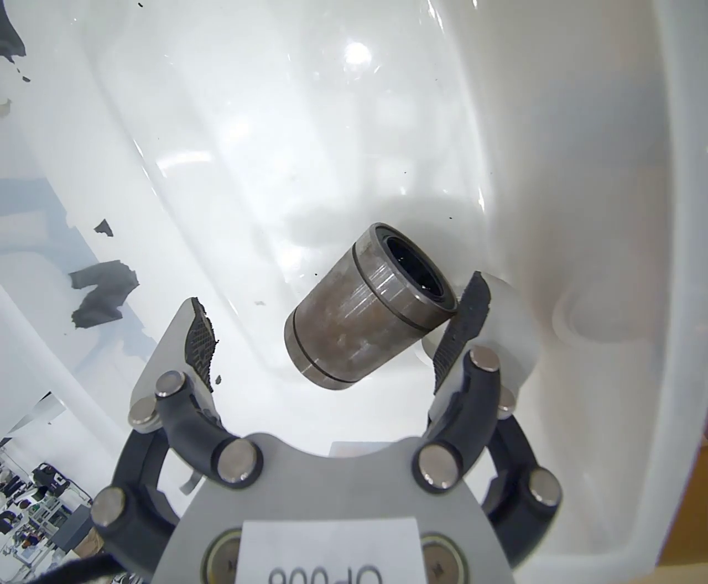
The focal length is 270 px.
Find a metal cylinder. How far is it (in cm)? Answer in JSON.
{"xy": [359, 314], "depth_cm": 10.6}
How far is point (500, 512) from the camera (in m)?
0.061
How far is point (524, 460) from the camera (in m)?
0.070
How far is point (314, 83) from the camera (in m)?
0.115
